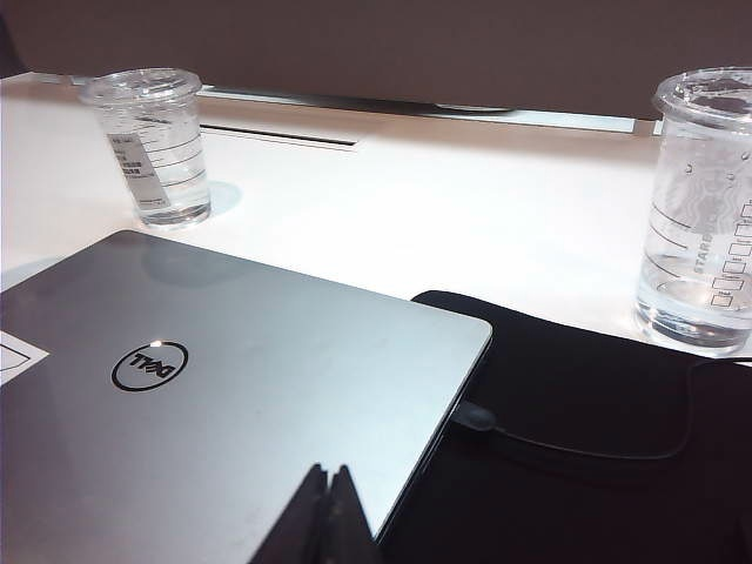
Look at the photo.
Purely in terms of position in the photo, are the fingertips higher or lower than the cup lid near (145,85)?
Lower.
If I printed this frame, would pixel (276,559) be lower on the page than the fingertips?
Yes.
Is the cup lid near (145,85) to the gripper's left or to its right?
Left.
